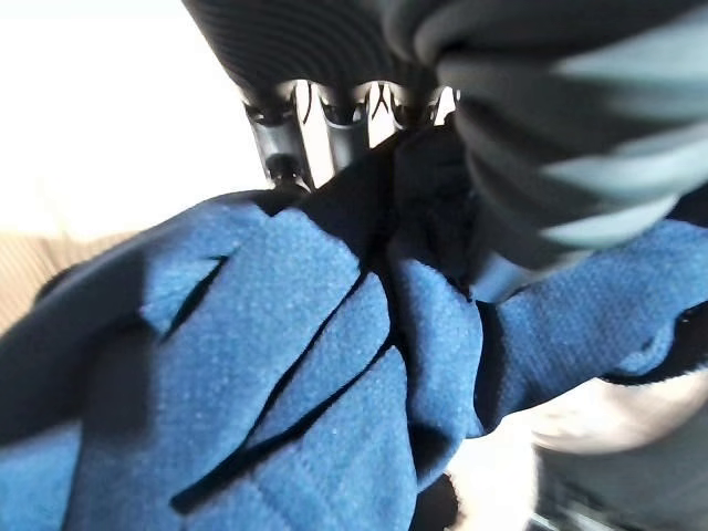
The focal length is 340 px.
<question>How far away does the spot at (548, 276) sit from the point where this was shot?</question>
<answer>7.1 cm, roughly.</answer>
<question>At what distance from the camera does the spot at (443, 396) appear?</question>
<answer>I'd say 7.7 cm.</answer>
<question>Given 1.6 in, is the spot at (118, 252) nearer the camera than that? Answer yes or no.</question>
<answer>No.</answer>
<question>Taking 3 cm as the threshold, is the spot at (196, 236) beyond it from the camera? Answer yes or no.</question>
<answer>Yes.</answer>
